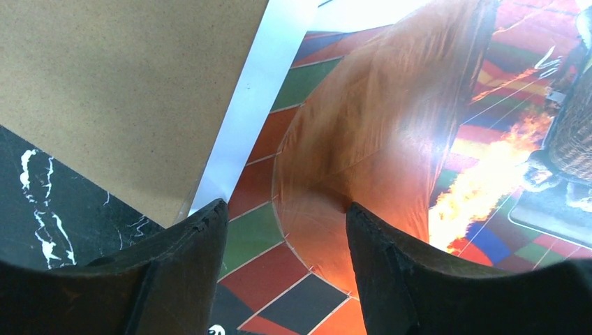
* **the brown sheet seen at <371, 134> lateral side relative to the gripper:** Right.
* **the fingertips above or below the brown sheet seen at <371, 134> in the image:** Below.
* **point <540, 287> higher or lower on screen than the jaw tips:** Lower.
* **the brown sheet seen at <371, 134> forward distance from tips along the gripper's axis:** 0.7 cm.
